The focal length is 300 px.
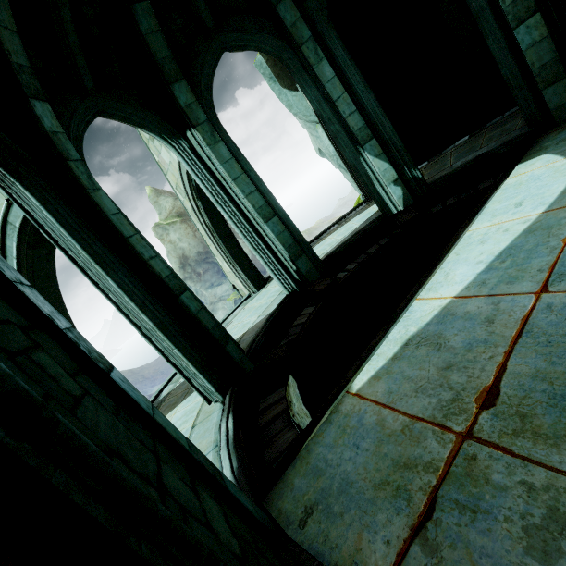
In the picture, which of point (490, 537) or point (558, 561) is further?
point (490, 537)

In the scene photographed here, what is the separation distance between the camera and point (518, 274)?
3.20 meters

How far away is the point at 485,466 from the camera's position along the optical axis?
6.41 feet

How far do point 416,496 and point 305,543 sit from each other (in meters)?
0.95

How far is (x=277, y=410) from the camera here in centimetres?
487

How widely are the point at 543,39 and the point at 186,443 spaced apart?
26.5 feet

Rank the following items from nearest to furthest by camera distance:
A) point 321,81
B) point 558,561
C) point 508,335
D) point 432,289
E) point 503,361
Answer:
point 558,561 < point 503,361 < point 508,335 < point 432,289 < point 321,81

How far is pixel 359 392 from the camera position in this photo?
3.27m

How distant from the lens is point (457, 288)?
12.1 ft

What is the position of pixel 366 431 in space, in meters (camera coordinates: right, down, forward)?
(0.78, 1.39, 2.78)

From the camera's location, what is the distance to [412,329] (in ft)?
11.7

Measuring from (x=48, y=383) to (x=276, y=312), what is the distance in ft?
20.6

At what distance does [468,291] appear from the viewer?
11.4 feet

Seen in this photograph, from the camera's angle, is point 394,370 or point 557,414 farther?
point 394,370

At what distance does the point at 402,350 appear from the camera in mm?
3384

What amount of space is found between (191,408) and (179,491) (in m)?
4.76

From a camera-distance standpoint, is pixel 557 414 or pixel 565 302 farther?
pixel 565 302

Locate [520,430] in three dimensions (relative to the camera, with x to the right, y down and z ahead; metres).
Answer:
(1.58, 0.98, 2.00)

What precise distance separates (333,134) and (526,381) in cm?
712

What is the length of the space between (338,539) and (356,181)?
36.0 feet

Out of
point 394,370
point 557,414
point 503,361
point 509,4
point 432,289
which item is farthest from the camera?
point 509,4

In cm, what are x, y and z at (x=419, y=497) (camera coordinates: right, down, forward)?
(94, 147, 205)

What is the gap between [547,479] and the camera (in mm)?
1709
